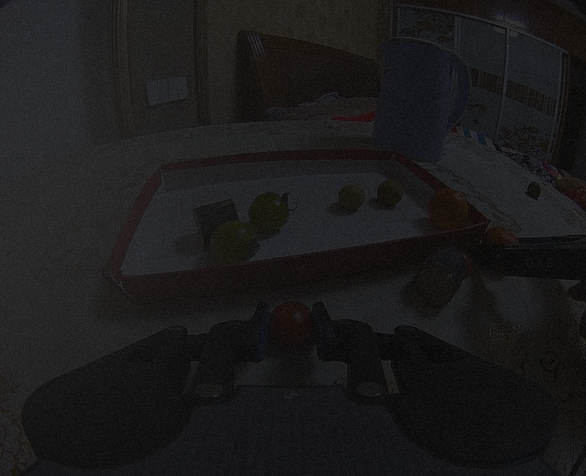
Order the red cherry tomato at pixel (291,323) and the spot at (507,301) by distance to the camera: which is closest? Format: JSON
{"value": "red cherry tomato at pixel (291,323)"}
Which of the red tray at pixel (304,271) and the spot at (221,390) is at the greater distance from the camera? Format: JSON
{"value": "red tray at pixel (304,271)"}
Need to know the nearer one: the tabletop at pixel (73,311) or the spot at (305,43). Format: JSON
{"value": "tabletop at pixel (73,311)"}
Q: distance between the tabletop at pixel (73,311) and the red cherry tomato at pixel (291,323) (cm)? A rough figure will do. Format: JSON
{"value_cm": 17}
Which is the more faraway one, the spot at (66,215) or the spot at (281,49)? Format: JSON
{"value": "spot at (281,49)"}
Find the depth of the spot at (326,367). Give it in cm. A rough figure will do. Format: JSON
{"value_cm": 14}
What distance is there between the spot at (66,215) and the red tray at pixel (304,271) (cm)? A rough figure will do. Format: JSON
{"value_cm": 32}
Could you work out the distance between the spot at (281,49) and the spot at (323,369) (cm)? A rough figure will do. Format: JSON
{"value_cm": 149}
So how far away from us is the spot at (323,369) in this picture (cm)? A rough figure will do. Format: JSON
{"value_cm": 14}
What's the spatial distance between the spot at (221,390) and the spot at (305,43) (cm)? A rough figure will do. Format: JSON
{"value_cm": 176}
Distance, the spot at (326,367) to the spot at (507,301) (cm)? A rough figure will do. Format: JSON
{"value_cm": 17}
